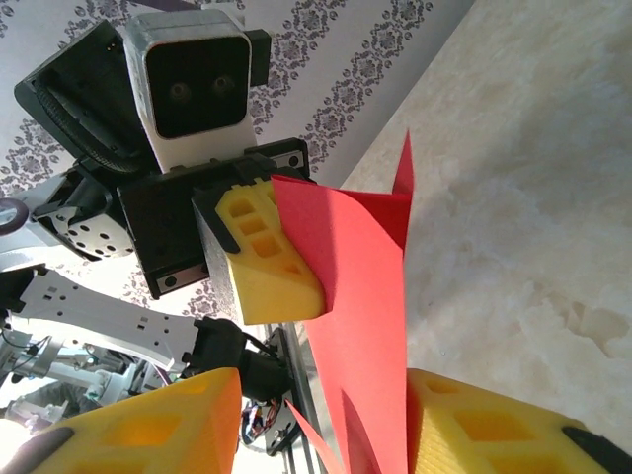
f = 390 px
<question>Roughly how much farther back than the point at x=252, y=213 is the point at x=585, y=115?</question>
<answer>approximately 7.6 inches</answer>
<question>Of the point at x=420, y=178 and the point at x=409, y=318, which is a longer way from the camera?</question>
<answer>the point at x=420, y=178</answer>
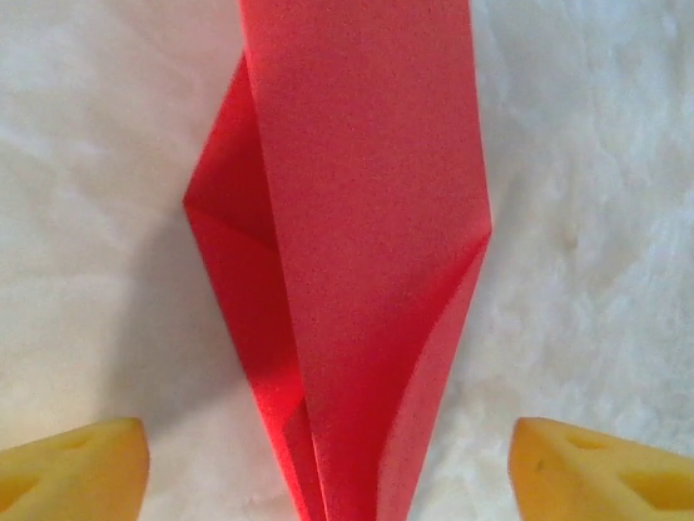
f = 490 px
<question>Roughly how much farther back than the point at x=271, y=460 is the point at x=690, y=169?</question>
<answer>approximately 6.4 inches</answer>
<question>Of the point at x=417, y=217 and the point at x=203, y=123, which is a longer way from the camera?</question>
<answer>the point at x=417, y=217</answer>
